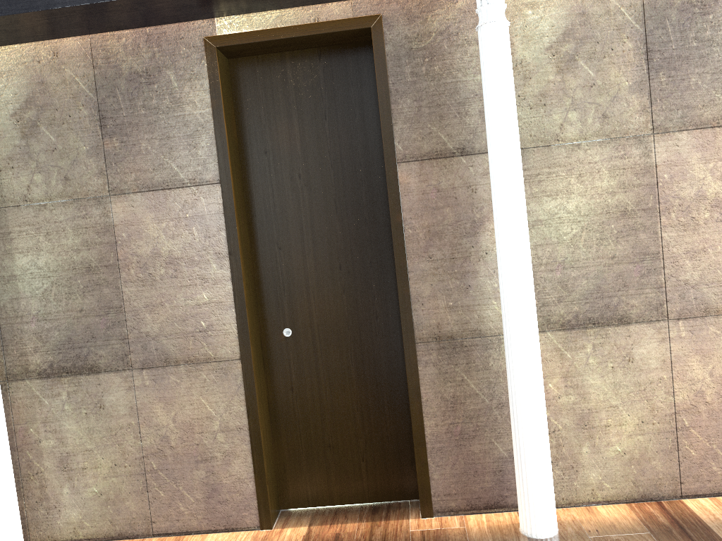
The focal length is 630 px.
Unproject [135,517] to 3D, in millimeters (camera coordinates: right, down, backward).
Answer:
(-1322, 1445, -3657)

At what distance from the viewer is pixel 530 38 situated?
3.34m

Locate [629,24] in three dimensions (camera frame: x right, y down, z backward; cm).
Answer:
(142, -130, -330)

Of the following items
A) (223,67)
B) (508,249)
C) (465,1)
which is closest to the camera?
(508,249)

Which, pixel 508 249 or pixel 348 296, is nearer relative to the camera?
pixel 508 249

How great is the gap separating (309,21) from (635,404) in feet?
9.03

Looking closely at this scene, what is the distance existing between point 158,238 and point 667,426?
3.01 meters

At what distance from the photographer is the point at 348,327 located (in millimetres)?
3742

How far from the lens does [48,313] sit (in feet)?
11.9

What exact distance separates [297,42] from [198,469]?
98.6 inches

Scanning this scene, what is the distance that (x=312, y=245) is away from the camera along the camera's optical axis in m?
3.72

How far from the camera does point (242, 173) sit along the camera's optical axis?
3.73m

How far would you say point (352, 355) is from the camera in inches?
148

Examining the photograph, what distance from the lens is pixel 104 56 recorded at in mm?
3496

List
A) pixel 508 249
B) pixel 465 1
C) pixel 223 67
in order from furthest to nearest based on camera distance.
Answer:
pixel 223 67 > pixel 465 1 > pixel 508 249

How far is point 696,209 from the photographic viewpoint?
334 centimetres

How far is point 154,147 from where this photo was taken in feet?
11.5

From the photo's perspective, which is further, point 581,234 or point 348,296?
point 348,296

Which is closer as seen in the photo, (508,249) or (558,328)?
(508,249)

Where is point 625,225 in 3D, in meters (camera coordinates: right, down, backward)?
(1.42, -0.24, -3.37)

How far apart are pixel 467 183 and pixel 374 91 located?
0.80 metres

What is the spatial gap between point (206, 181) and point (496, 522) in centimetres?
247

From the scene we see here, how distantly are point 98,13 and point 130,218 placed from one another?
1074 mm
